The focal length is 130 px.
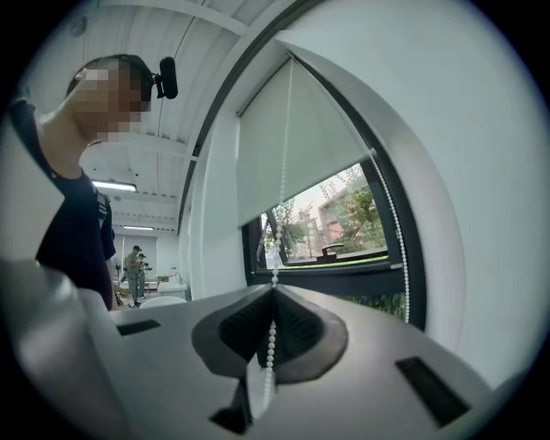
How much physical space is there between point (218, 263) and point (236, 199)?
0.42 meters

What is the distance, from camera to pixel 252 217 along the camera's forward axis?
69.7 cm

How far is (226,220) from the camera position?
743mm

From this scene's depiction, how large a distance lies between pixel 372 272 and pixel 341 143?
41.4 cm

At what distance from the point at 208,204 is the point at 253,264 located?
1.452 ft

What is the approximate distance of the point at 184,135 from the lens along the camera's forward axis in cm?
139.9

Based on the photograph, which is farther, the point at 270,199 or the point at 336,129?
the point at 270,199

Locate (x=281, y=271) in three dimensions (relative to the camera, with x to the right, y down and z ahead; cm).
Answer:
(2.2, 22.6, 56.8)

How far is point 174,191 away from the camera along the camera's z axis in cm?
251.0

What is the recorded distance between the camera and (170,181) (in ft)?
7.15

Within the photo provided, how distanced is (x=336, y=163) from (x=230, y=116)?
3.978ft

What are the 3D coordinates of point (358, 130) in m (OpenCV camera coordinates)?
(0.256, -0.286, 0.314)

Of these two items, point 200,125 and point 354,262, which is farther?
point 200,125

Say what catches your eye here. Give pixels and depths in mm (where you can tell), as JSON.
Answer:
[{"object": "bead chain", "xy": [283, 190]}, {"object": "roller blind", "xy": [292, 147], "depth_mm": 523}]

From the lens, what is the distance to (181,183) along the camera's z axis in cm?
212.9

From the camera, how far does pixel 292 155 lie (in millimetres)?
518

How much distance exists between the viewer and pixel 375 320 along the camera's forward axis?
0.155 ft

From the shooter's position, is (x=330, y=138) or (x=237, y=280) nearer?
(x=330, y=138)
